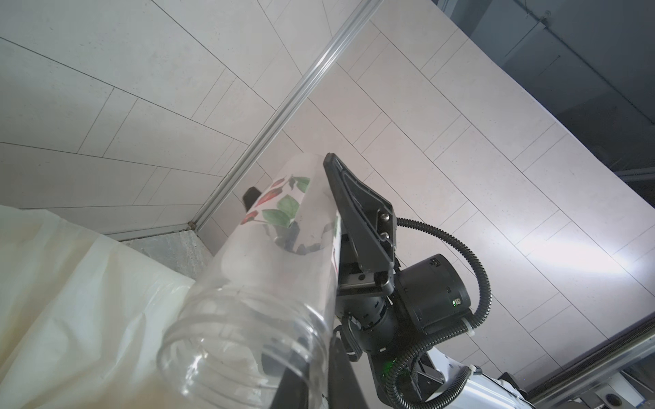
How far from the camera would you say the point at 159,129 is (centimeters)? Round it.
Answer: 45
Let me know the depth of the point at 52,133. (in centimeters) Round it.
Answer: 33
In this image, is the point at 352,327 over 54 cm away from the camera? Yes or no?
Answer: no
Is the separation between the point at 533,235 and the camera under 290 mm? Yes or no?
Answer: no
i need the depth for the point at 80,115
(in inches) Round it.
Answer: 13
